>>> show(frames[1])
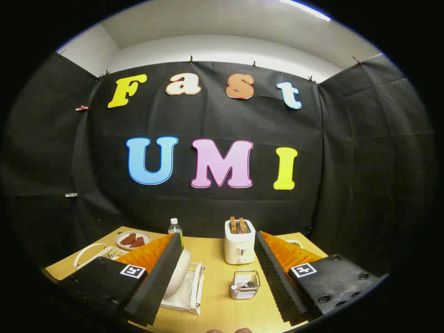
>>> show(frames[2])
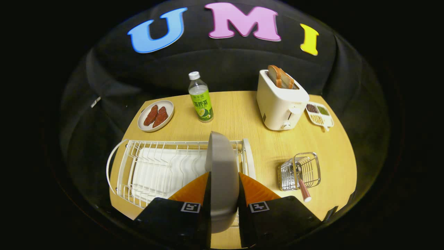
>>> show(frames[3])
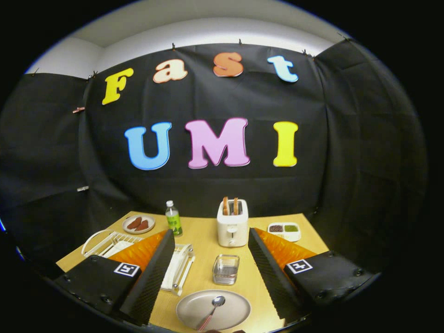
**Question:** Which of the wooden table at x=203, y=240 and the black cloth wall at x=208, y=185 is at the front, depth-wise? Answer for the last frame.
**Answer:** The wooden table is closest.

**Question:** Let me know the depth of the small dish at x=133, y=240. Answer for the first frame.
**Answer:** The depth is 54.6 cm.

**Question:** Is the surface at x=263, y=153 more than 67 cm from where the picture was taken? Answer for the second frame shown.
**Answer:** no

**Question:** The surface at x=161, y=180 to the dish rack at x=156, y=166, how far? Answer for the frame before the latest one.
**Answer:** Best guess: 5.4 cm.

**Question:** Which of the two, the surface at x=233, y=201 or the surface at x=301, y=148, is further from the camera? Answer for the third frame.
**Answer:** My answer is the surface at x=301, y=148.

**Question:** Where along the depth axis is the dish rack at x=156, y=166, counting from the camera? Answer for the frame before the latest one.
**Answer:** 29.5 cm.

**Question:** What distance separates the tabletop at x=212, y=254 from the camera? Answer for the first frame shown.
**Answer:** Depth: 55.9 cm.

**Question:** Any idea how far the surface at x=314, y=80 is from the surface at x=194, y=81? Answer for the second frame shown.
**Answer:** Around 77.0 cm, point to point.

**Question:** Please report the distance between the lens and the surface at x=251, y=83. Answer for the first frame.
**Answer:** 90.9 cm.

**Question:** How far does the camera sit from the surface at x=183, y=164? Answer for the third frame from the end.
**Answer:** That's 79.7 cm.

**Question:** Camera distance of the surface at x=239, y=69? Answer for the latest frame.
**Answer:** About 77.2 cm.

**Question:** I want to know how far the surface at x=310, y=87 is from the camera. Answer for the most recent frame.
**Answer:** About 79.1 cm from the camera.

